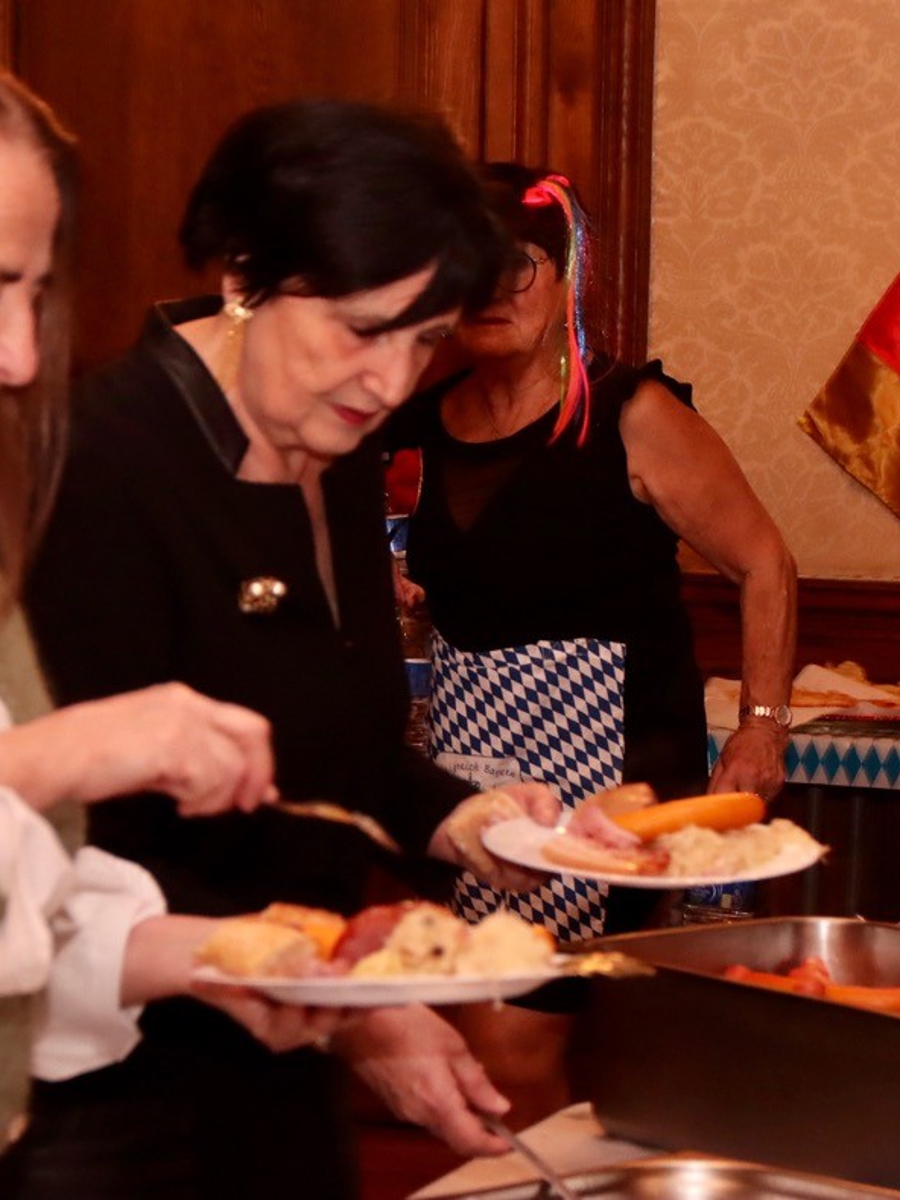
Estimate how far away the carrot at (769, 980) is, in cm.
405.4
